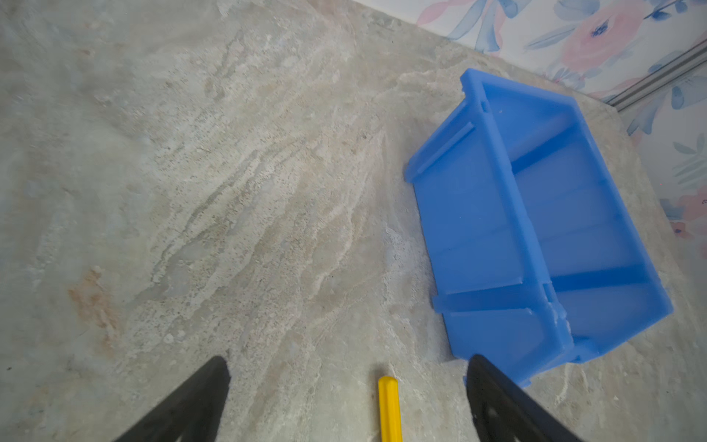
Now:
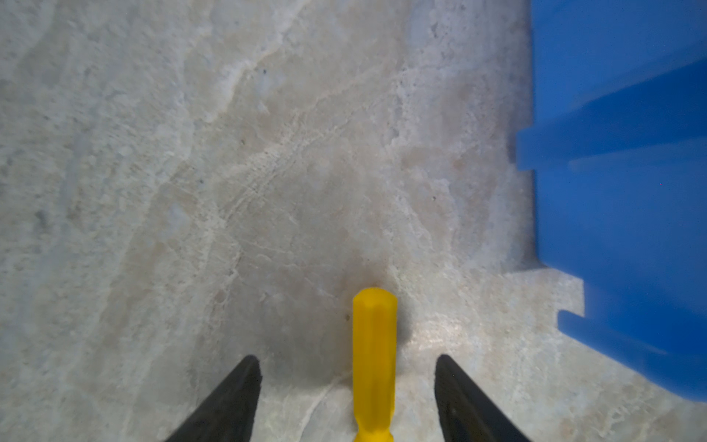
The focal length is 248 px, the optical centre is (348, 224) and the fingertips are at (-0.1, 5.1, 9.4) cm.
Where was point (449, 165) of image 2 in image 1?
[408, 311]
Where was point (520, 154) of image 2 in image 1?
[435, 305]
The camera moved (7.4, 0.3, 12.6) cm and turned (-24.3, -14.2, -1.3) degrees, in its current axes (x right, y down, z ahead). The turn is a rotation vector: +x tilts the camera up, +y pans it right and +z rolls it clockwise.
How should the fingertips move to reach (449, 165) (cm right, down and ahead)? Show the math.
Match in image 1: (408, 311)
Lens distortion: small, but non-square pixels can throw off triangulation
Estimated depth: about 10.7 cm
Right of the camera: about 4.4 cm
Down from the camera: about -2.4 cm
Offset = (right, down, depth) - fingertips = (4.4, -2.4, 10.7) - (-0.1, 5.1, 9.4) = (4.5, -7.5, 1.3) cm
Is that point where the fingertips would close? no
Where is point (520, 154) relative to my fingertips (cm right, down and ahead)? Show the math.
Match in image 1: (435, 305)
Lens distortion: small, but non-square pixels can throw off triangulation
Estimated depth: about 10.2 cm
Right of the camera: about 7.1 cm
Down from the camera: about -2.7 cm
Offset = (right, down, depth) - fingertips = (7.1, -2.7, 10.2) - (-0.1, 5.1, 9.4) = (7.2, -7.8, 0.8) cm
Is that point where the fingertips would close? no
